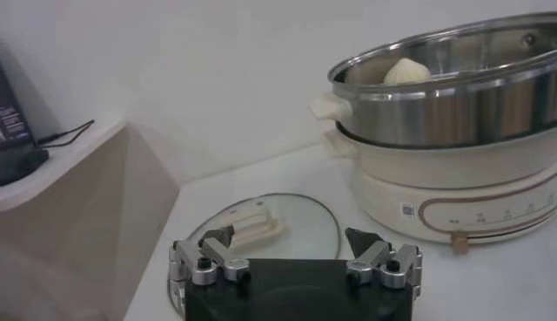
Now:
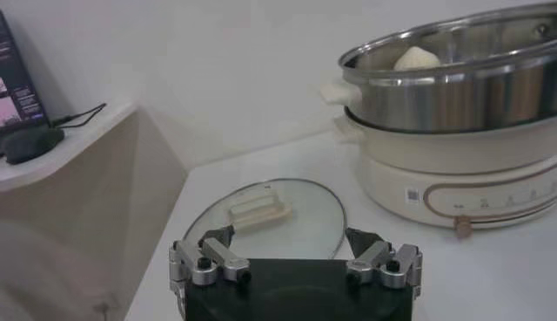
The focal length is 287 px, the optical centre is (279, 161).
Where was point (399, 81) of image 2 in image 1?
[390, 96]
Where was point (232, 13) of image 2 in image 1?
[221, 28]
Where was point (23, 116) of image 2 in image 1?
[8, 135]
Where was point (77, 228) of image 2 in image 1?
[66, 248]
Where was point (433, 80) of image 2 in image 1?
[424, 95]
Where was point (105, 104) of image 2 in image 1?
[93, 121]
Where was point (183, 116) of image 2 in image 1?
[173, 131]
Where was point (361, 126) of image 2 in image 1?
[354, 141]
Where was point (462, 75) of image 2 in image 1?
[453, 89]
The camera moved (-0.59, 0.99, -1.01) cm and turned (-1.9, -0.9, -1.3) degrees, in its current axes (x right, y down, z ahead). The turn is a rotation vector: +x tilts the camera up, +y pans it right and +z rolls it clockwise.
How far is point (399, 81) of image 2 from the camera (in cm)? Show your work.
In image 1: (390, 96)
Lens distortion: small
With the camera's turn undone = (390, 96) rotated by (1.9, 0.9, 1.3) degrees = (398, 88)
Shift in y = 88 - 81 = 7 px, too small to triangulate
Depth ≈ 30.4 cm
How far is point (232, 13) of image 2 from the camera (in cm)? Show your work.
In image 1: (221, 28)
Lens distortion: small
With the camera's turn undone = (221, 28) rotated by (1.9, 0.9, 1.3) degrees = (228, 15)
Shift in x = 228 - 232 = -4 px, too small to triangulate
Depth ≈ 61.3 cm
